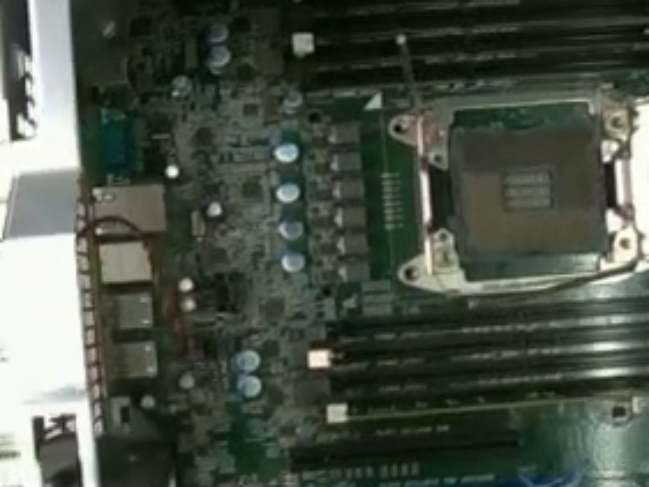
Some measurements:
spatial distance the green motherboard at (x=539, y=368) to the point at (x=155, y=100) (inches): 7
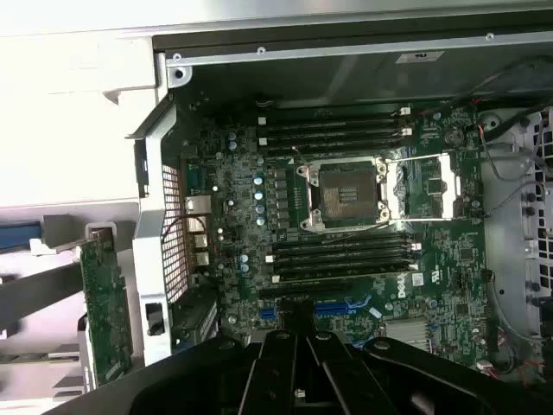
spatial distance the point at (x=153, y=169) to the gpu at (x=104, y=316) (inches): 7
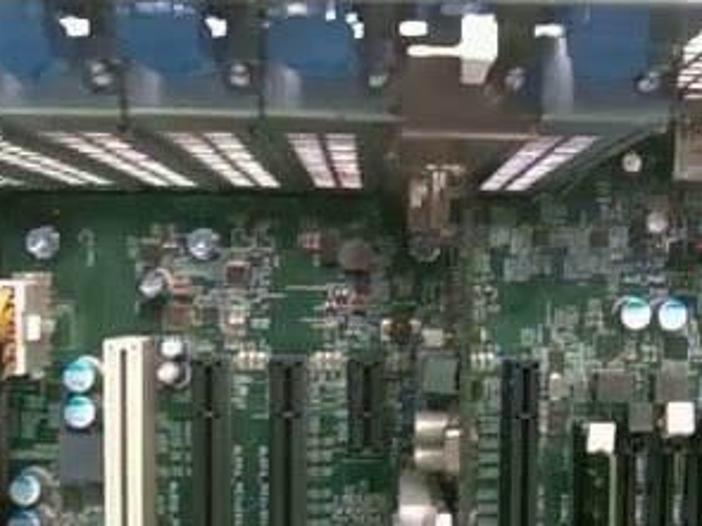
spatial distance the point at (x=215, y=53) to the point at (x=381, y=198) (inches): 5
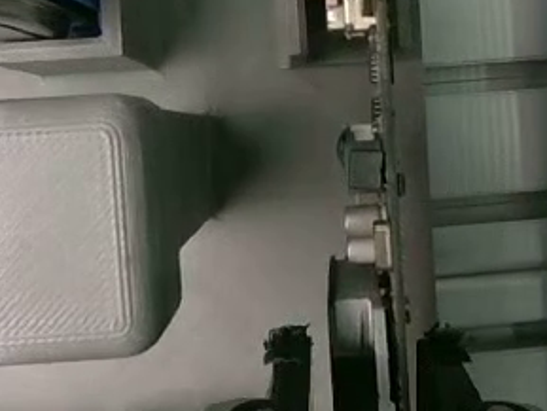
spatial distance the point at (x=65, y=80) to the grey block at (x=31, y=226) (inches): 6
